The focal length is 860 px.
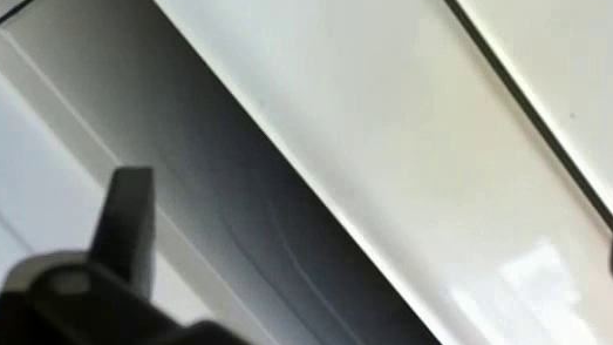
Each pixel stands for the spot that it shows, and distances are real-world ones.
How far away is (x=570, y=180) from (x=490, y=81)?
0.05m

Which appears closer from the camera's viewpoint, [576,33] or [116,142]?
[576,33]

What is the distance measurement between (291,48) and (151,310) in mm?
223

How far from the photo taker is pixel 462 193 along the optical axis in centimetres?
35.2

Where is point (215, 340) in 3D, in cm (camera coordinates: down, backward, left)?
(1.9, -9.7, 1.0)

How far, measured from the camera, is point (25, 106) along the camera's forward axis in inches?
12.52

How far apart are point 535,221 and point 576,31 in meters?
0.08

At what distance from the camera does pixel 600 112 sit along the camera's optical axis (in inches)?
13.65

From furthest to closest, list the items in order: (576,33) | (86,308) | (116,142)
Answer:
1. (116,142)
2. (576,33)
3. (86,308)

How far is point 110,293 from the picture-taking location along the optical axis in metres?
0.11

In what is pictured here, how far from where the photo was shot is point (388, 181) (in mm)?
346

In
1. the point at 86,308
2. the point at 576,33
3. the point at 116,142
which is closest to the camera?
the point at 86,308

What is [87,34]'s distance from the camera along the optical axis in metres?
0.43

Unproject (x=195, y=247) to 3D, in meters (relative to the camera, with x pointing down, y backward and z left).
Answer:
(0.032, -0.376, 0.049)

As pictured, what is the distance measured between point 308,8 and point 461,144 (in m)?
0.08

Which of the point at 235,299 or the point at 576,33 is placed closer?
the point at 576,33

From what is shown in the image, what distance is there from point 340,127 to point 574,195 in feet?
0.33

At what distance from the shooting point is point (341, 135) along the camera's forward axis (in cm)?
33.7

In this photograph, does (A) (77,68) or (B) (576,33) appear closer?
(B) (576,33)

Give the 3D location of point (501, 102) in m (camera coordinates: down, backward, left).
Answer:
(-0.028, -0.342, -0.075)

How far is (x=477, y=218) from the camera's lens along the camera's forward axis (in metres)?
0.36

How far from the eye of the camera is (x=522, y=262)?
0.37 metres
